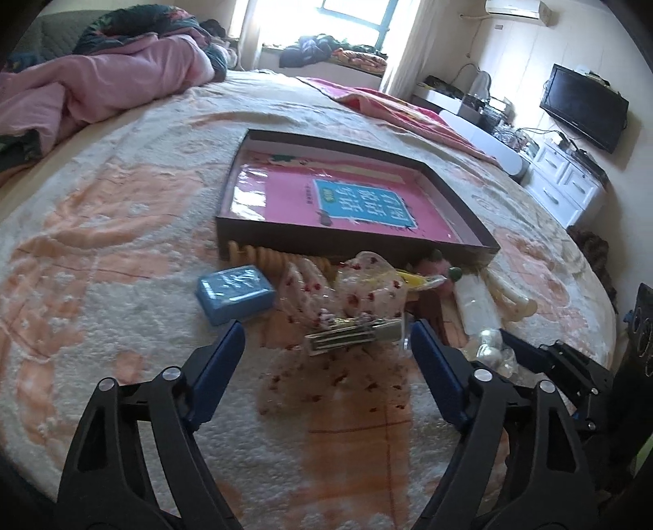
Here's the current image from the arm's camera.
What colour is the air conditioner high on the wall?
White.
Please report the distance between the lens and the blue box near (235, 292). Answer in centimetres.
13.6 cm
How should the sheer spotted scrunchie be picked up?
Pinch a fold of fabric gently.
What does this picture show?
A robot gripper reaches over a bed where a dark shallow box with a pink inside sits behind a pile of small items, including a sheer scrunchie, a metal clip and a small blue packet.
